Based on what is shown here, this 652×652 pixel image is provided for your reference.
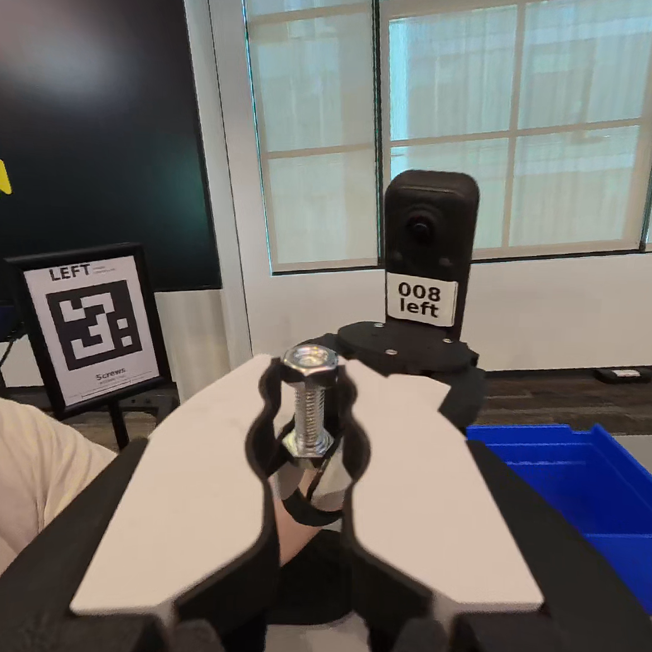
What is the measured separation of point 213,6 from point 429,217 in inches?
119.47

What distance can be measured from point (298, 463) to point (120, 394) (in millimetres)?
897

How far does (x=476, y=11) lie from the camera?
267.1cm

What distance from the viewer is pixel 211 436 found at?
0.093 meters

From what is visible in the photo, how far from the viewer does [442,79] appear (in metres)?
2.750

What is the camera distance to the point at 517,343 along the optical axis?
2.947 metres

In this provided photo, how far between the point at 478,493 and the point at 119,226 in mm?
1578

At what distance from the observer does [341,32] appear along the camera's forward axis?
274.0 cm

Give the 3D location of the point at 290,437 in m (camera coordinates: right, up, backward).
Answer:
(-0.013, -0.041, -0.154)

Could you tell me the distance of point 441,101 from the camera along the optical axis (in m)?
2.772

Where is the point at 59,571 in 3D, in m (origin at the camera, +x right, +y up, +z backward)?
(-0.041, -0.038, -0.062)

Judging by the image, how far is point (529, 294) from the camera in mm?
2877

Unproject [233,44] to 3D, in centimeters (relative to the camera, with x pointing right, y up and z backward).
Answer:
(-52.7, 151.6, -272.5)

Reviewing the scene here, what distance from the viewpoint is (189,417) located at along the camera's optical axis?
0.099m

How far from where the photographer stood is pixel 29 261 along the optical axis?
0.794m

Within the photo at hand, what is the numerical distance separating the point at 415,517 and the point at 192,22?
2937 mm
